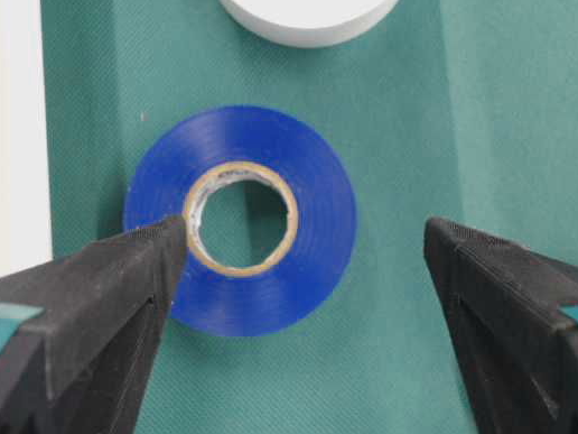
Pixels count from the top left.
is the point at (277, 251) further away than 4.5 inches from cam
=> yes
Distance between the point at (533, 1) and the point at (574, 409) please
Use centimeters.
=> About 19.6 centimeters apart.
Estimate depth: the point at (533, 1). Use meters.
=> It's 0.255 meters away.
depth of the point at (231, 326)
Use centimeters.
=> 22.4 centimeters.
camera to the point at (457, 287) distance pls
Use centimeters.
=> That's 14.2 centimeters.
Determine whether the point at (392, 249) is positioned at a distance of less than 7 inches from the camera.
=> no
